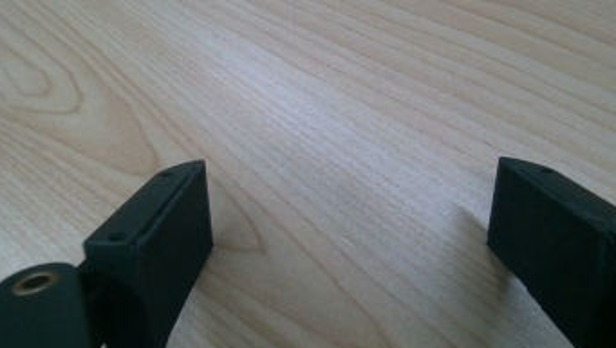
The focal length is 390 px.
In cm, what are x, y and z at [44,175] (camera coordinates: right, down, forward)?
(-7.6, 0.0, 11.6)

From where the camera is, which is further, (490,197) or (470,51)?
(470,51)

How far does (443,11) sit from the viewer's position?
144 millimetres

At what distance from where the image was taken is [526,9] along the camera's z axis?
0.471 feet

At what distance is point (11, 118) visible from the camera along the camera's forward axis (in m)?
0.125

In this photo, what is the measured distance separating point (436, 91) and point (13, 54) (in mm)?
147

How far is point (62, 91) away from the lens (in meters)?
0.130

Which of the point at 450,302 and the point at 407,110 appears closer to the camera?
the point at 450,302

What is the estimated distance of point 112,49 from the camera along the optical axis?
138 mm

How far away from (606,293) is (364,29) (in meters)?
0.110

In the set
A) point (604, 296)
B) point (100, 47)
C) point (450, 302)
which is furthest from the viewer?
point (100, 47)

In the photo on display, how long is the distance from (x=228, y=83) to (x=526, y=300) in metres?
0.107

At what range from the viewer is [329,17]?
0.144 m

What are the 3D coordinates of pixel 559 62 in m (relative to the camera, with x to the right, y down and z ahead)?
(0.087, -0.039, 0.132)

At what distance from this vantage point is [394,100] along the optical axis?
0.413 ft

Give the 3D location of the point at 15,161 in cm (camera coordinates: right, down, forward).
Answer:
(-8.7, -0.4, 11.8)

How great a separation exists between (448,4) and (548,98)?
0.169 ft

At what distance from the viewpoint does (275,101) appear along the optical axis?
0.415 feet

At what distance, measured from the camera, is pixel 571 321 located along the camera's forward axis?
0.067 metres

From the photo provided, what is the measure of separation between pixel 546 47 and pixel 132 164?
144 millimetres

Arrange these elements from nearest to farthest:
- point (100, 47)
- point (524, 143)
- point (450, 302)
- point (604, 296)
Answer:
1. point (604, 296)
2. point (450, 302)
3. point (524, 143)
4. point (100, 47)

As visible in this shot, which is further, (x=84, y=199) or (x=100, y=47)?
(x=100, y=47)
